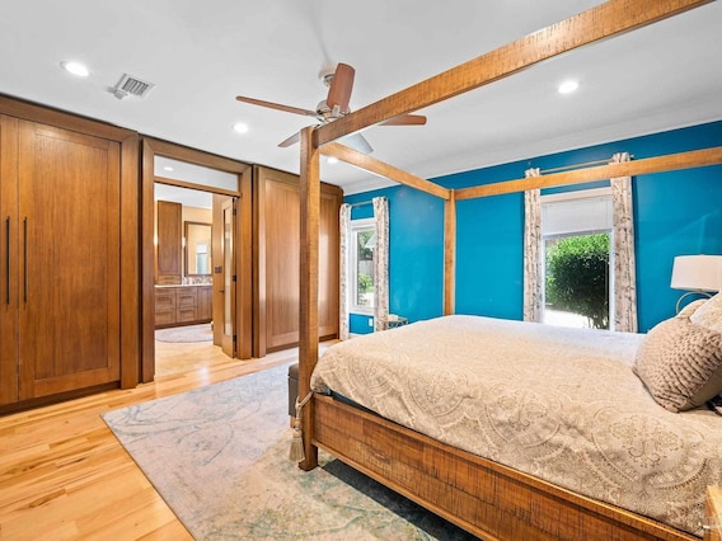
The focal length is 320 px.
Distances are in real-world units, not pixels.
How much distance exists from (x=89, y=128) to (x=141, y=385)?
2593 millimetres

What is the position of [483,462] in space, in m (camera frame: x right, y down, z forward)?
(0.48, 0.76, 1.28)

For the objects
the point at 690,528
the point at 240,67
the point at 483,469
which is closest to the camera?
the point at 690,528

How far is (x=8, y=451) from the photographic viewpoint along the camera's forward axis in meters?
2.18

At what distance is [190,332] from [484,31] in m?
6.42

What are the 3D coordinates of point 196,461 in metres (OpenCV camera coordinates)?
(-1.06, 1.23, 2.06)

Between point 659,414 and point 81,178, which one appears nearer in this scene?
point 659,414

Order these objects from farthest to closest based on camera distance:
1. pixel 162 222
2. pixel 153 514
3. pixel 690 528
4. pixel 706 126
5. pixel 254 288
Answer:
pixel 162 222
pixel 254 288
pixel 706 126
pixel 153 514
pixel 690 528

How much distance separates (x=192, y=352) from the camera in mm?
4769

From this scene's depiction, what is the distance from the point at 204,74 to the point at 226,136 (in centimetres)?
115

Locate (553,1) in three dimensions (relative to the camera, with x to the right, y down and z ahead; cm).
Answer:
(99, -138, 168)

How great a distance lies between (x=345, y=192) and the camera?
572 centimetres

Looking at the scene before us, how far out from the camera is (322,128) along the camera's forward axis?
187 centimetres

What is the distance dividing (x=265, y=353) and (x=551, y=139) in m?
4.36

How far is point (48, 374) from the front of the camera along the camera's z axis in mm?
2871

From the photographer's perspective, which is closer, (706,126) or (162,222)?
(706,126)

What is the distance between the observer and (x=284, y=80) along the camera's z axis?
240 centimetres

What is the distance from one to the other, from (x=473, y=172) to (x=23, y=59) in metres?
4.20

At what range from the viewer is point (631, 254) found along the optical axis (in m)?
3.01

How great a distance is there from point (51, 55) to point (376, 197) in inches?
149

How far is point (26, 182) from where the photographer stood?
8.98 ft

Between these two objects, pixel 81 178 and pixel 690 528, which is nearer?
pixel 690 528

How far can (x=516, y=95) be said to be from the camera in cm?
263
